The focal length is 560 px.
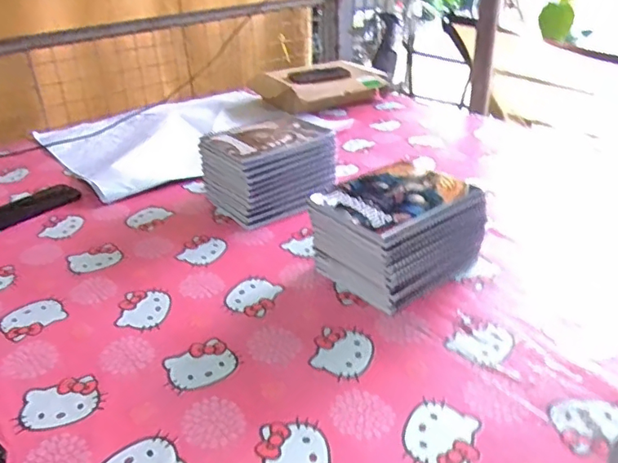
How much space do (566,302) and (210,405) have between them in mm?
484

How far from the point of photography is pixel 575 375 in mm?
612

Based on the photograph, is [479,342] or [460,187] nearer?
[479,342]

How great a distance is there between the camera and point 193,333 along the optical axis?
2.305ft

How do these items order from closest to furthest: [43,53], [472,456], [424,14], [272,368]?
1. [472,456]
2. [272,368]
3. [43,53]
4. [424,14]

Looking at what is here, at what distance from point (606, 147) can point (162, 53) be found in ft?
4.648

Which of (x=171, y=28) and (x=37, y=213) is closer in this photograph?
(x=37, y=213)

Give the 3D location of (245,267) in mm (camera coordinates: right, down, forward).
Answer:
(-94, 54, 824)

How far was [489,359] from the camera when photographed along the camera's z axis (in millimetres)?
646

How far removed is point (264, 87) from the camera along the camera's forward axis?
1.720 metres

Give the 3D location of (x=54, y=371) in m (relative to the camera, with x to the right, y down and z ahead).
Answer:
(-0.295, 0.162, 0.643)

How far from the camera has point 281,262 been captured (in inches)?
33.11

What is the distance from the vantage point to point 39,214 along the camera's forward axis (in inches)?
40.31

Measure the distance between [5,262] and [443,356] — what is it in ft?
2.257

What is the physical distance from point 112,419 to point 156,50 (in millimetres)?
1231

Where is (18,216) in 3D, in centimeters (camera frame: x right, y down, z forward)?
(-55.9, -2.9, 106.7)

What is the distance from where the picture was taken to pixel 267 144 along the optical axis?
96.3cm

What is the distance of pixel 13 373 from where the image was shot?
0.653 m

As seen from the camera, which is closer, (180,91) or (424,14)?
(180,91)

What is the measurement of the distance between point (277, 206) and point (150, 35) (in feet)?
2.700

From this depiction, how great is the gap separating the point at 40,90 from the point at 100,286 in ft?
2.614

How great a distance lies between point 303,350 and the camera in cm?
66.3

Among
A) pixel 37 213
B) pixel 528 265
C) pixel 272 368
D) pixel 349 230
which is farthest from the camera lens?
pixel 37 213
